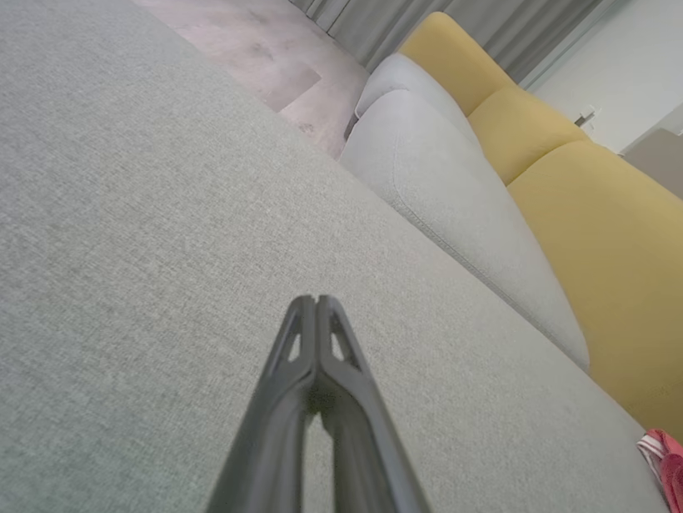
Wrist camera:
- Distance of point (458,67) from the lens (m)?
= 2.613
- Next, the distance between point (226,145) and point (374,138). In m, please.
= 0.753
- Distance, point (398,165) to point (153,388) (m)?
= 0.668
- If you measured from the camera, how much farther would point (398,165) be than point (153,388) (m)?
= 0.609
